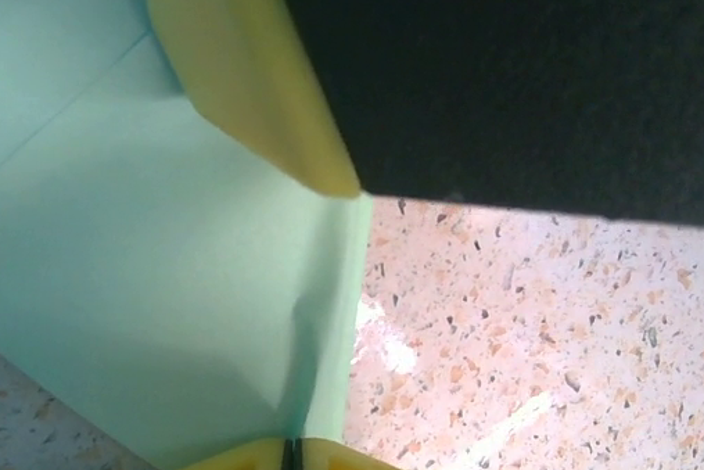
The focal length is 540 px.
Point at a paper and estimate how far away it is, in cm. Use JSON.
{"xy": [143, 265], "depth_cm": 8.2}
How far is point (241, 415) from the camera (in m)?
0.091
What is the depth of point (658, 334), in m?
0.129
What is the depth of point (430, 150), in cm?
4.3
